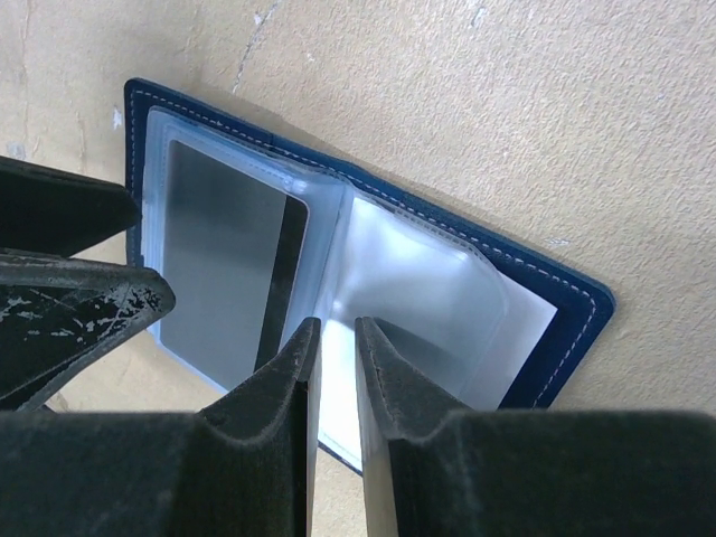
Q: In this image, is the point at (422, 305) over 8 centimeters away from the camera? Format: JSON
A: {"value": true}
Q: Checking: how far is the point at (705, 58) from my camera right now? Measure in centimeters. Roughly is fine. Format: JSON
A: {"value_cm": 9}
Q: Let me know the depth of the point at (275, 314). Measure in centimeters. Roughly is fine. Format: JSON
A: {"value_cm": 15}
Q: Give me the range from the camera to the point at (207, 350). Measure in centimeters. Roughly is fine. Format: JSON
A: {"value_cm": 18}
